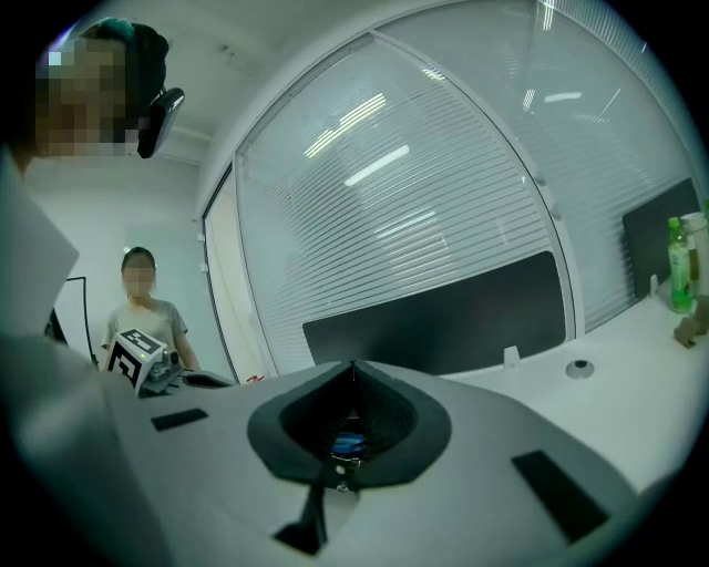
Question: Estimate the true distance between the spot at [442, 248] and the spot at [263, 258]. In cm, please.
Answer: 79.4 cm

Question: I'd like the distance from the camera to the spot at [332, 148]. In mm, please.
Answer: 546 mm

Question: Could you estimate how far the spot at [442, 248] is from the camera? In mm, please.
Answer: 404 mm

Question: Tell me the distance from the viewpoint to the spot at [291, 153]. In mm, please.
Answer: 655 mm

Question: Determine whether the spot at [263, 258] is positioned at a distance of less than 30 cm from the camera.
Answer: no

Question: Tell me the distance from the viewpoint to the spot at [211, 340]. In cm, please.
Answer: 124.0 cm

